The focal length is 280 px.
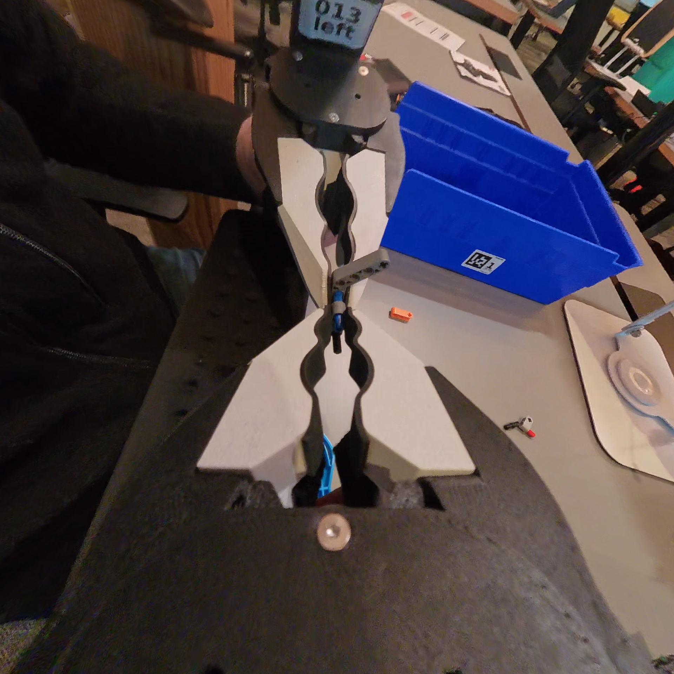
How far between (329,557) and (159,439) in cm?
17.9

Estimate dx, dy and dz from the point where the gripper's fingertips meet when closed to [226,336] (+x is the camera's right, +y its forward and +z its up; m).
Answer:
(-0.088, 0.073, -0.014)

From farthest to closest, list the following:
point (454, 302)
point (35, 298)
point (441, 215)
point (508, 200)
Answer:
point (508, 200), point (454, 302), point (441, 215), point (35, 298)

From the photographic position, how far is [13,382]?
6.08 inches

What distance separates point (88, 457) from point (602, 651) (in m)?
0.259

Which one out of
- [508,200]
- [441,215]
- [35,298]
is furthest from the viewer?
[508,200]

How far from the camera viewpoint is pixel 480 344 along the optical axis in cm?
32.8

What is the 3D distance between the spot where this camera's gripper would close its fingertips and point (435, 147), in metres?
0.400

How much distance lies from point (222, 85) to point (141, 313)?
491mm

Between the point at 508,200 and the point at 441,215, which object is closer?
the point at 441,215

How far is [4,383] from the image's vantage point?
5.91 inches

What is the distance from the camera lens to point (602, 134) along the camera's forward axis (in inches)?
86.67

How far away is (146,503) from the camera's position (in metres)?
0.057

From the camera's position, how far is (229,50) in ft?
1.191

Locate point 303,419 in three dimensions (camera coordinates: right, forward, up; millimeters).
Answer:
(-9, 75, -22)

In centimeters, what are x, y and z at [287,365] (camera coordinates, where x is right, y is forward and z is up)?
(-1.6, 9.4, -0.9)

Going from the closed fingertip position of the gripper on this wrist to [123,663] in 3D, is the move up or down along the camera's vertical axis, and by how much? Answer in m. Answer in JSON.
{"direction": "down", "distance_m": 0.057}

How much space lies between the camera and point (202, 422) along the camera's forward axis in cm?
7.3

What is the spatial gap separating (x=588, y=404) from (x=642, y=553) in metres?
0.139

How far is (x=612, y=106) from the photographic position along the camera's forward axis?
77.98 inches

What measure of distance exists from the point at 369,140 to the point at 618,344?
1.458ft

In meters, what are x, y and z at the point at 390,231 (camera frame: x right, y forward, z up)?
(0.062, 0.332, 0.124)

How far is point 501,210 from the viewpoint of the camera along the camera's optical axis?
0.278m

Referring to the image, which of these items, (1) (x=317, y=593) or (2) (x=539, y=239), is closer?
(1) (x=317, y=593)

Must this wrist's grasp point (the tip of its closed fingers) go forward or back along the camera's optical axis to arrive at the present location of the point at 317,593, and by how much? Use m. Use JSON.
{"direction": "back", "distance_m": 0.110}

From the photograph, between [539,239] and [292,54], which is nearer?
[292,54]

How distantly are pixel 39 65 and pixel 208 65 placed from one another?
11.91 inches
